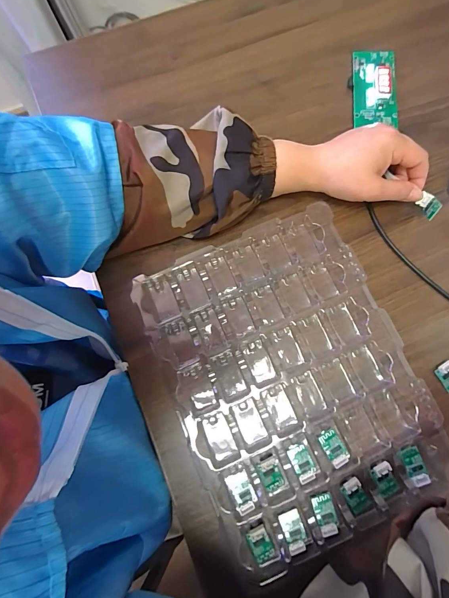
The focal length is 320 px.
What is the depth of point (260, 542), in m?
0.262
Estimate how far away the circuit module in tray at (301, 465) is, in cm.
27.7
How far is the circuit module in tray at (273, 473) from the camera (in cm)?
27.6
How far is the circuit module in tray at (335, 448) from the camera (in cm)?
27.9
